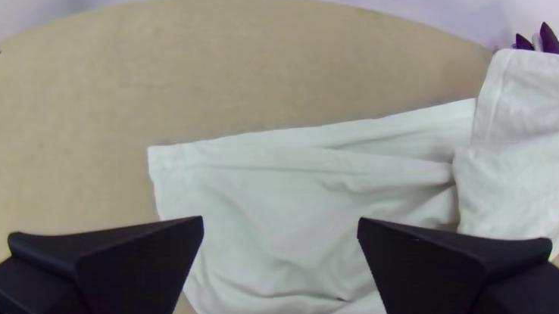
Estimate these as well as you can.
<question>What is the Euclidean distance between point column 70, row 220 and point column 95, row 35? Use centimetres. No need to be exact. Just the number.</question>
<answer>21</answer>
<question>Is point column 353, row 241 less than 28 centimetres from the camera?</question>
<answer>Yes.</answer>
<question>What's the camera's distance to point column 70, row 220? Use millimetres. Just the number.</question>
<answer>169</answer>
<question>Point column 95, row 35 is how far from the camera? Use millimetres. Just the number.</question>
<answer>229</answer>
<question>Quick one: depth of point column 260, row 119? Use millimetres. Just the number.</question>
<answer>236</answer>
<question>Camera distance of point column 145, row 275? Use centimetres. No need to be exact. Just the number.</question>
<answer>6</answer>
